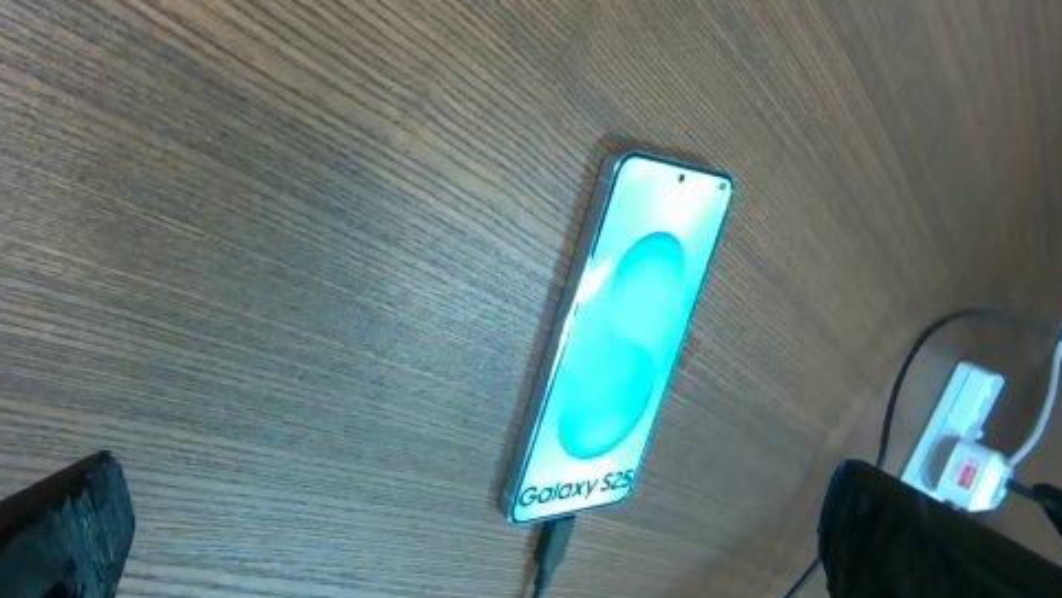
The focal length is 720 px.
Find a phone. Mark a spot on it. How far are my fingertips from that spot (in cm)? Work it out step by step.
Where the fingertips would meet: pixel (479, 495), depth ≈ 9.5 cm
Phone: pixel (659, 204), depth ≈ 25.6 cm
Forward = object depth - fingertip depth = 25.6 - 9.5 = 16.1 cm
Right of the fingertips ≈ 6.2 cm
Down from the fingertips ≈ -4.7 cm
Total distance = √(forward² + right² + down²) = √(16.1² + 6.2² + (-4.7)²) = 17.9 cm
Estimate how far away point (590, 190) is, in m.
0.24
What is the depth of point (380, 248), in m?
0.20
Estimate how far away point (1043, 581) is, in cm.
6.2
